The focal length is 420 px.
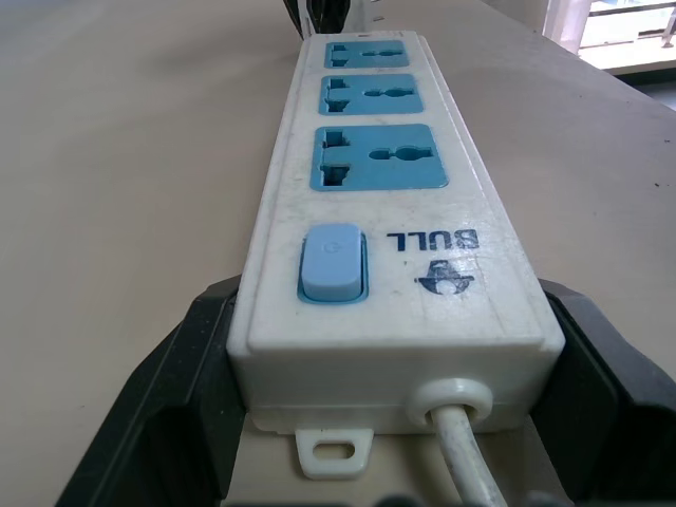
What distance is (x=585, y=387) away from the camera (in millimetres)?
63

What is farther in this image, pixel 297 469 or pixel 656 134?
pixel 656 134

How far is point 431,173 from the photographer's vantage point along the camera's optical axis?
0.099m

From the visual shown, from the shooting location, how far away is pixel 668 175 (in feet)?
0.488

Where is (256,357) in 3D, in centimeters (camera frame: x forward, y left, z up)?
(6.7, 1.3, -1.6)

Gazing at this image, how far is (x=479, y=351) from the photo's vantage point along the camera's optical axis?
66 millimetres

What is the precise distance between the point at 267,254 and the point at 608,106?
19.3 centimetres

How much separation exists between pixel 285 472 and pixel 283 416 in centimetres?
1.3

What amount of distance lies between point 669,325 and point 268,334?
9.8cm

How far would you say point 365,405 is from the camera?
3.03 inches

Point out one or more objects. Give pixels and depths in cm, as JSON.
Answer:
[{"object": "power strip", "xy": [380, 211], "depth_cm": 8.9}]

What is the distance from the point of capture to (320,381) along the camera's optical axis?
0.235 ft

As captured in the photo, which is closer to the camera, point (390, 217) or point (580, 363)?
point (580, 363)

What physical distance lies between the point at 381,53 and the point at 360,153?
8.6 centimetres

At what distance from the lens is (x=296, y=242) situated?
0.083 metres

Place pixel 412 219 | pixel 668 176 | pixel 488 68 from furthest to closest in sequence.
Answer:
1. pixel 488 68
2. pixel 668 176
3. pixel 412 219

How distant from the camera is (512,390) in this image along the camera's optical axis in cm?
7.3

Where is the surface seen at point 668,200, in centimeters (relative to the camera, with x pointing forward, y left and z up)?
(13.8, -11.1, 1.9)
